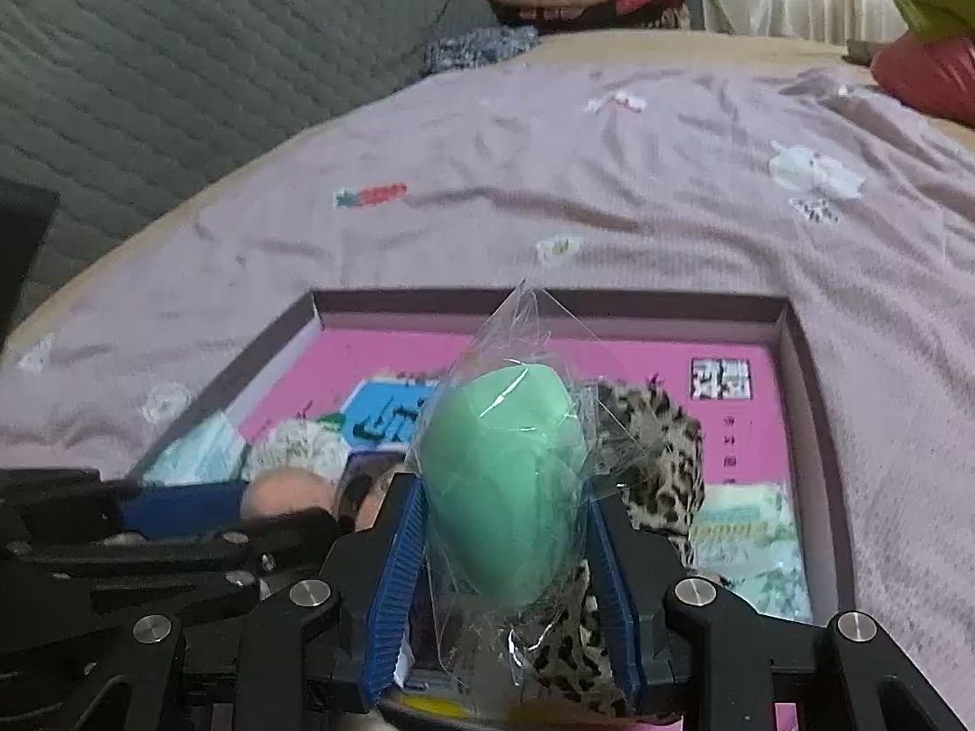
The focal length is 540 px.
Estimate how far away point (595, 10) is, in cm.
149.9
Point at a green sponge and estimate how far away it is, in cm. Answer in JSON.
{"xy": [500, 450], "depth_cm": 11.3}
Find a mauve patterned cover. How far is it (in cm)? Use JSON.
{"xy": [973, 354], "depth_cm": 22.2}
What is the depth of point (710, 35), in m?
1.293
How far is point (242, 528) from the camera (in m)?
0.138
